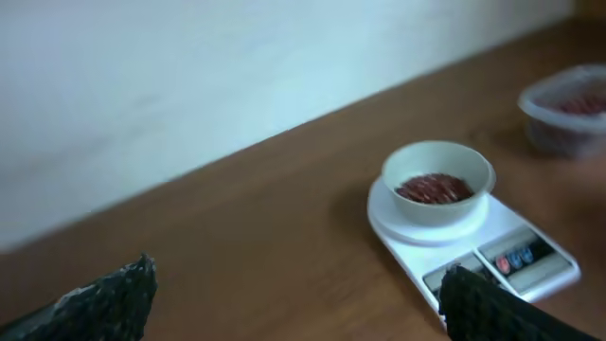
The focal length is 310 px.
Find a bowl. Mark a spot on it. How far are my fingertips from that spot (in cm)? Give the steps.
Where the fingertips would meet: pixel (300, 280), depth ≈ 9.5 cm
Bowl: pixel (423, 157), depth ≈ 41.4 cm
Forward = object depth − fingertip depth = 41.4 − 9.5 = 31.9 cm
Right of the fingertips ≈ 16.3 cm
Down from the fingertips ≈ -5.2 cm
Total distance = √(forward² + right² + down²) = √(31.9² + 16.3² + (-5.2)²) = 36.2 cm
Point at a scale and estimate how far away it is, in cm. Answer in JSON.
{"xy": [493, 242], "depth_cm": 34.4}
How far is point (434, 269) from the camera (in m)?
0.335
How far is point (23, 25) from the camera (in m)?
0.451
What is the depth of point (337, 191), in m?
0.503
